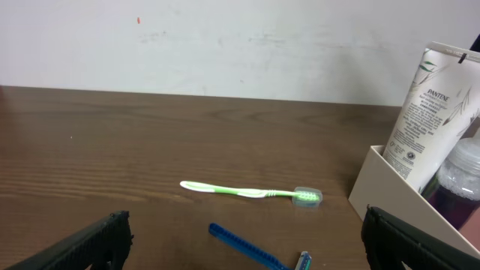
(1) Please report the left/right offset of the tube at (440, 109) from the gripper. A rough figure will do.
Solution: Taken left-right from the claw, the tube at (440, 109) is located 7 inches right.
(2) Fingertips: closer than 20 inches to the toothbrush at (193, 186)? Return a boolean.
Solution: true
(3) Would the hand remain short of the tube at (440, 109) following a 9 inches forward move along its axis? Return a boolean.
Solution: false
